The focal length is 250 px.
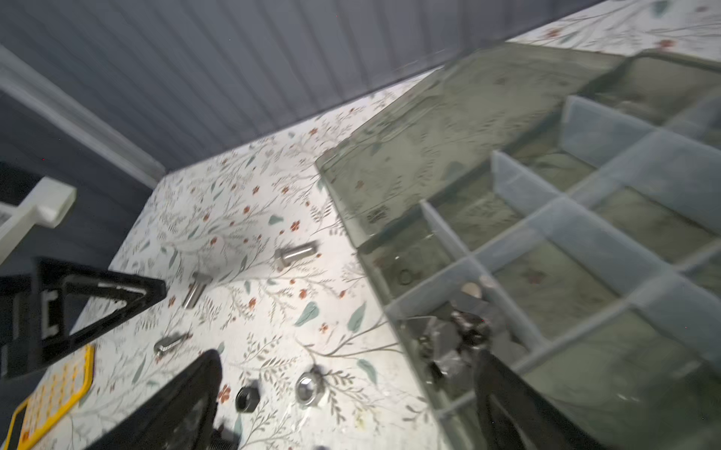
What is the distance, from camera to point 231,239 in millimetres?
415

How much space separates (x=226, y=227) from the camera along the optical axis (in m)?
0.44

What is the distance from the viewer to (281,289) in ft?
1.04

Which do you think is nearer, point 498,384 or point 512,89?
point 498,384

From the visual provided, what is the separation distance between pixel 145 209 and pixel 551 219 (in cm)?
79.7

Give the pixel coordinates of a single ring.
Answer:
(406, 276)

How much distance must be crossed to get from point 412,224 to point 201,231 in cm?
40.0

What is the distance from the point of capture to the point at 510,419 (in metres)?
0.08

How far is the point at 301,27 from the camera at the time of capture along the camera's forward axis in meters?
0.41

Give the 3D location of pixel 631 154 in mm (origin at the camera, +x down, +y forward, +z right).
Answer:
(-42, 173, 195)

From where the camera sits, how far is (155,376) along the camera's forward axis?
0.34m

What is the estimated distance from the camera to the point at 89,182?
61.8 centimetres

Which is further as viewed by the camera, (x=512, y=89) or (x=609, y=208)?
(x=512, y=89)

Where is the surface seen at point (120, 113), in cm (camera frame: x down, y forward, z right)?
(-23.4, 59.8, -53.7)

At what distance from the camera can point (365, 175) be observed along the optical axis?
35.3 centimetres

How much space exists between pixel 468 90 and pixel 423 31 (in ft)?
0.44

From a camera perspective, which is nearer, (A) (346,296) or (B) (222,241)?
(A) (346,296)

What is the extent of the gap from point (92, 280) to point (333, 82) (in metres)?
0.44
